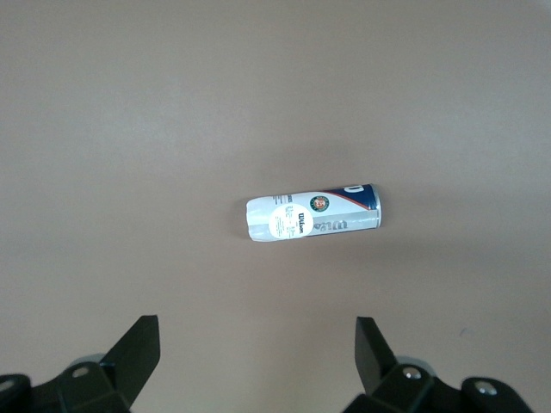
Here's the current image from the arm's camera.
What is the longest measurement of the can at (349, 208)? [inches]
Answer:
8.4 inches
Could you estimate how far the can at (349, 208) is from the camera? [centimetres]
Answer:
52.5 centimetres
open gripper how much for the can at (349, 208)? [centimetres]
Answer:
6.9 centimetres
